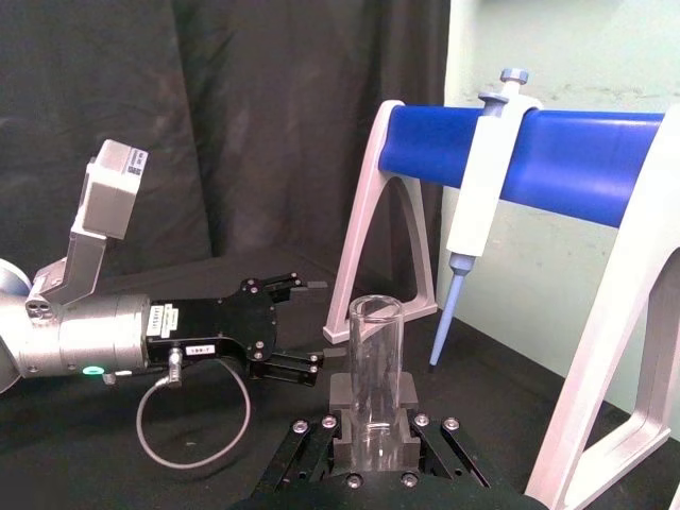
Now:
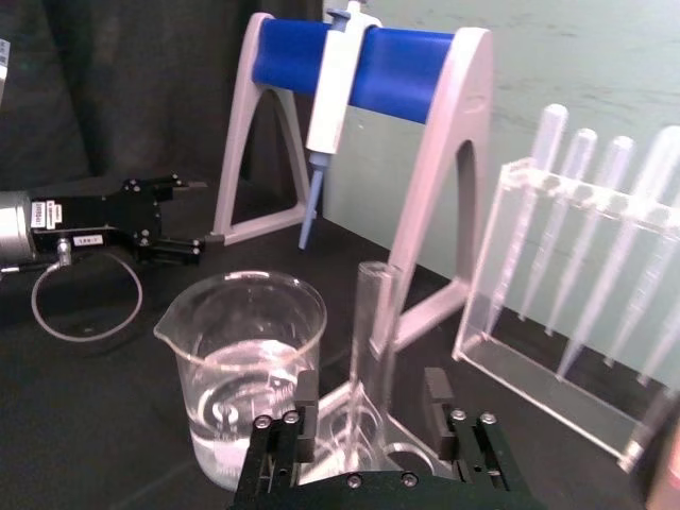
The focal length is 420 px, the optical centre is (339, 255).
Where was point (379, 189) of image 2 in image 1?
[504, 274]
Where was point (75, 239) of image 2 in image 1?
[188, 349]
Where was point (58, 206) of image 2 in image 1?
[175, 311]
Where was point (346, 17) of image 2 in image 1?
[504, 101]
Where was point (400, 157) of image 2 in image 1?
[530, 240]
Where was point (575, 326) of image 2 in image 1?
out of view
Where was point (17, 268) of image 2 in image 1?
[130, 372]
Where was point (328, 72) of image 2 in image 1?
[478, 164]
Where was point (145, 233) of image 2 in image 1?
[259, 345]
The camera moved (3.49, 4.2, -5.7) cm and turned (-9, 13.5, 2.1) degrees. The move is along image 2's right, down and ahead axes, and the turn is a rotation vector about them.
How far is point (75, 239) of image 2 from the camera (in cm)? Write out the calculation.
Same point in image 1: (188, 349)
Lens distortion: small
Corrected for the turn = (188, 349) rotated by (9, -13.5, -2.1) degrees = (72, 296)
Parallax in y = 296 - 239 = 57 px
Pixels from centre = 296 - 255 = 41 px
Depth = (focal length × move down - pixels from centre × move ahead) / parallax = (420 × 4.2 - 41 × (-5.7)) / 57 = (1764 - (-233.7)) / 57 = 1997.7 / 57 = 35.0 cm
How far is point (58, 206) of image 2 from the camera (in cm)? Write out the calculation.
Same point in image 1: (175, 311)
Lens distortion: small
Corrected for the turn = (175, 311) rotated by (9, -13.5, -2.1) degrees = (51, 256)
Parallax in y = 256 - 206 = 50 px
Pixels from centre = 256 - 255 = 1 px
Depth = (focal length × move down - pixels from centre × move ahead) / parallax = (420 × 4.2 - 1 × (-5.7)) / 50 = (1764 - (-5.7)) / 50 = 1769.7 / 50 = 35.4 cm
